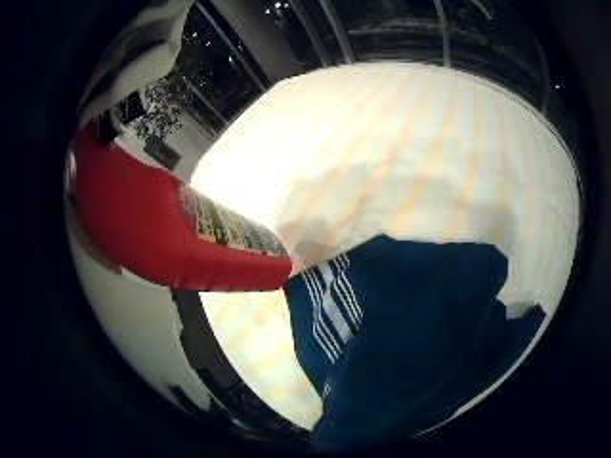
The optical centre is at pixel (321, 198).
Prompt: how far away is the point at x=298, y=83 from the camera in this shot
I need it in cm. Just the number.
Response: 65.7

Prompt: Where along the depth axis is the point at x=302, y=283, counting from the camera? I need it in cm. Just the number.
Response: 17.3

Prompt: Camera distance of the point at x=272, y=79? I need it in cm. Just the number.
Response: 193.6

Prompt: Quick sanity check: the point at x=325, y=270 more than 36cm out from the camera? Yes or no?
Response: No

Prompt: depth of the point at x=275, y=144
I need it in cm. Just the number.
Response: 39.8

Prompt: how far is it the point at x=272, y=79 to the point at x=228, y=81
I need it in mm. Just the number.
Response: 1805

